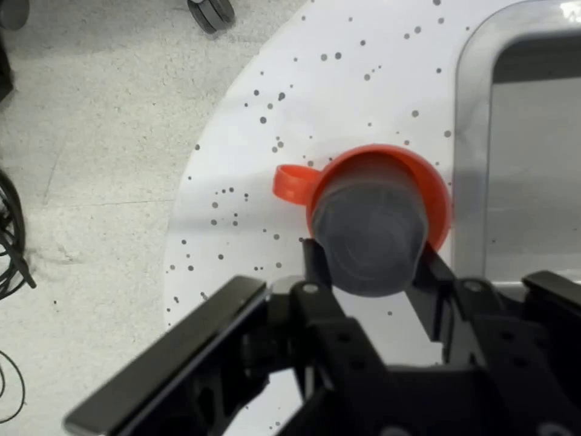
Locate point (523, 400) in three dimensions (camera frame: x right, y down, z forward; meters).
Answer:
(0.040, 0.032, 0.077)

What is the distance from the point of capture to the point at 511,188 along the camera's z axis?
0.272 meters

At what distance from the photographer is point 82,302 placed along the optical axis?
3.075ft

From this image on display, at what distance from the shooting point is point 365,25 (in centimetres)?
19.9

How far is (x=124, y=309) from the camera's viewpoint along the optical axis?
0.924 metres

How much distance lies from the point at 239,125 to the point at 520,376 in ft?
0.562

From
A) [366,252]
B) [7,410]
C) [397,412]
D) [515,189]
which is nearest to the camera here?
[397,412]

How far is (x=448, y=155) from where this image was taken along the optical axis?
0.691 feet

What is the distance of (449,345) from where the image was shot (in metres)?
0.137

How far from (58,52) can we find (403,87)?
2.600ft

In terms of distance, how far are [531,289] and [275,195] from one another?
132mm

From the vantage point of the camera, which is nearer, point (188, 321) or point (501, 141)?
point (188, 321)

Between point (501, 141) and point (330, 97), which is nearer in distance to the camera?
point (330, 97)

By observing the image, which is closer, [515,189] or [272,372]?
[272,372]

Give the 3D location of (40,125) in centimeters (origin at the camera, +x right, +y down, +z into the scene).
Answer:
(-47.0, -17.4, 84.2)

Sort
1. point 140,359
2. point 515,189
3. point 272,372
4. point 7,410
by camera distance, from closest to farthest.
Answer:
point 140,359 < point 272,372 < point 515,189 < point 7,410

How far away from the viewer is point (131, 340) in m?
0.945

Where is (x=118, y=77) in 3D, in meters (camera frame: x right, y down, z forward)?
(-0.304, -0.249, 0.791)

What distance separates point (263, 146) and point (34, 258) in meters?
0.881

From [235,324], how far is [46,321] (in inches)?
40.18

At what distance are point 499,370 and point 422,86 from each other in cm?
14.8

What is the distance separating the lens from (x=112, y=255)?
0.893m

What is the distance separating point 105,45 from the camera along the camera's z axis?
0.780 meters
